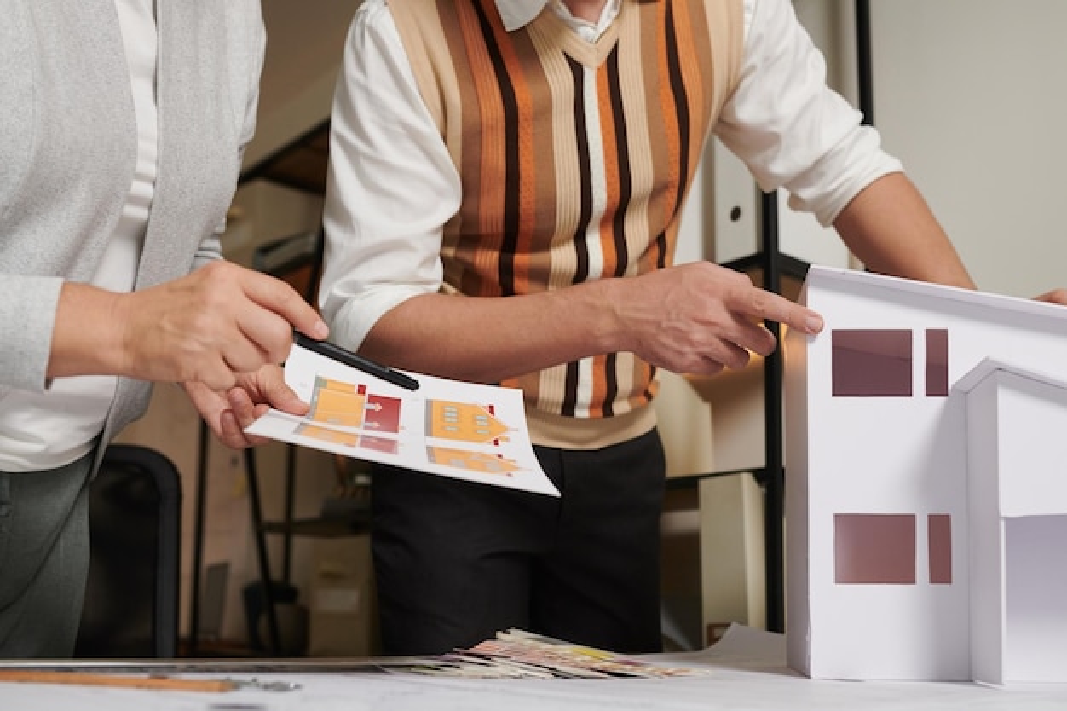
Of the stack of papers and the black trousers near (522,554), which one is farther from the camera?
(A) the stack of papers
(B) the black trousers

(B) the black trousers

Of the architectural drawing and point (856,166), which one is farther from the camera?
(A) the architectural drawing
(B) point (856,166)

(B) point (856,166)

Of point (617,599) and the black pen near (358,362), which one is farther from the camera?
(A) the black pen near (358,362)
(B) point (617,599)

(B) point (617,599)

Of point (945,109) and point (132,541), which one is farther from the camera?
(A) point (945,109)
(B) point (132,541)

(A) point (945,109)

